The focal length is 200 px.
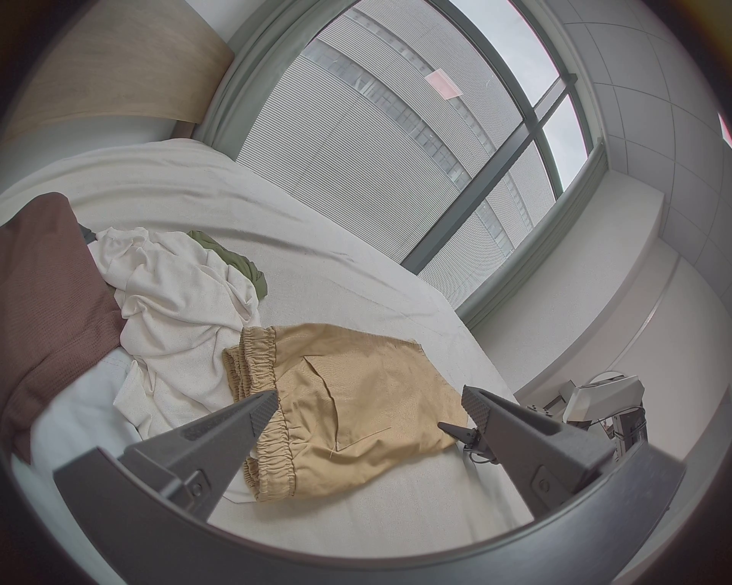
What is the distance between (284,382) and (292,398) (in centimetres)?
1.9

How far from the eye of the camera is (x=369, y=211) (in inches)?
47.99

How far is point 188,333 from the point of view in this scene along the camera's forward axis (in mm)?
145

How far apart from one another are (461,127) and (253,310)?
61.19 inches

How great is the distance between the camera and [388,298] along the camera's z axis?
0.67m

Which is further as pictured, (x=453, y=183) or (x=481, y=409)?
(x=453, y=183)

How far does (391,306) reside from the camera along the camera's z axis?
63.8 cm

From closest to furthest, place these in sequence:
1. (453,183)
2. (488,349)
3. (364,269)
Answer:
1. (364,269)
2. (453,183)
3. (488,349)

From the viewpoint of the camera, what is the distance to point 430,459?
0.851 ft

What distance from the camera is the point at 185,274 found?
171 mm

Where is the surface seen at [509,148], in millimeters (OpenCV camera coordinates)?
(1059, -1062, 1038)

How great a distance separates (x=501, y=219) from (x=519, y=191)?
291 millimetres

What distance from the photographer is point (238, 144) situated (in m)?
0.72

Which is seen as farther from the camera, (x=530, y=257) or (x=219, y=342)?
(x=530, y=257)

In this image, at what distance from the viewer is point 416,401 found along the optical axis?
1.044 ft

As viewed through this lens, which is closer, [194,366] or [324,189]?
[194,366]

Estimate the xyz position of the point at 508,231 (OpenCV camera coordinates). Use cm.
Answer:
(122.3, -52.1, 142.0)

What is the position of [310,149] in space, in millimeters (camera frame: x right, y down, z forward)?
(-300, -787, 916)

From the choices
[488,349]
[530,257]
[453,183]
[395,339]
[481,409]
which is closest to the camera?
[481,409]

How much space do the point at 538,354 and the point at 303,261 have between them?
2011 millimetres

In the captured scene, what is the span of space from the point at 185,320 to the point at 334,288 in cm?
35.4

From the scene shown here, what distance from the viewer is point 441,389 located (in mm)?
443
